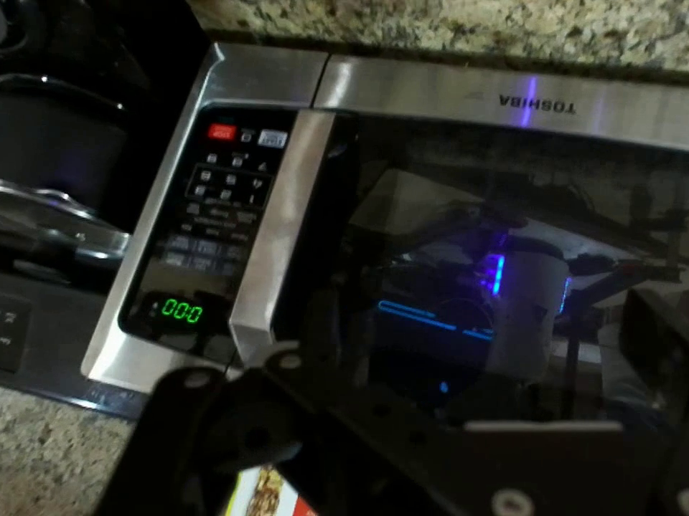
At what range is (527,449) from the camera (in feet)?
0.29

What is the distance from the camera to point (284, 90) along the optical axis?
37.6cm

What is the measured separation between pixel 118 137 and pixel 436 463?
0.47 metres

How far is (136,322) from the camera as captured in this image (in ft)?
1.16

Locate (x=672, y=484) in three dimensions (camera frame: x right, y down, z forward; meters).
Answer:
(0.046, 0.032, 0.070)

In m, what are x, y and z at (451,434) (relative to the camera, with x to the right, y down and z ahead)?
(0.017, 0.028, 0.084)

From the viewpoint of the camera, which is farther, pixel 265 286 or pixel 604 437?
pixel 265 286

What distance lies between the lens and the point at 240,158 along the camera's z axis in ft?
1.23

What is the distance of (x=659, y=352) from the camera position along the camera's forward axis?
0.13 m

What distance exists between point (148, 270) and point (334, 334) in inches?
10.58

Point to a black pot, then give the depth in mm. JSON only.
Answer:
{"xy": [41, 146], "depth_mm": 464}

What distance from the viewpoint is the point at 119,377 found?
0.34 metres

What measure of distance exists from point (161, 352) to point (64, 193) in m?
0.20

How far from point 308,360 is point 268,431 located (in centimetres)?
1.7

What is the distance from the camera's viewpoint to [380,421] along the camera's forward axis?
3.48 inches

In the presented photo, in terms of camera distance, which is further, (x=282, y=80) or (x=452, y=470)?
(x=282, y=80)

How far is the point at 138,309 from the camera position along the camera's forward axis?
357 mm

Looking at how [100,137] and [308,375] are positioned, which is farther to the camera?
[100,137]

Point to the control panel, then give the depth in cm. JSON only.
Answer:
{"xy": [209, 216], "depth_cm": 36.8}
